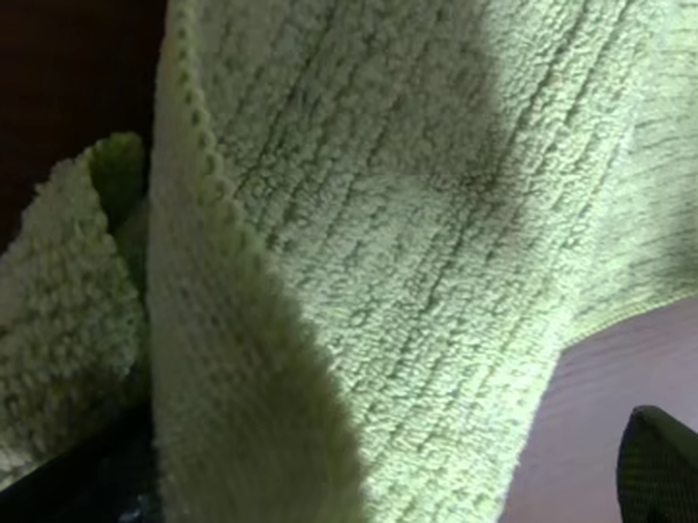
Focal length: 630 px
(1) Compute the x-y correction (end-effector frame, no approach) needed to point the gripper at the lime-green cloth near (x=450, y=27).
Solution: 0.4 inches right, 2.1 inches up
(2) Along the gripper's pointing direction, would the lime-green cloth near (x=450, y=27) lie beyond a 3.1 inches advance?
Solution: no
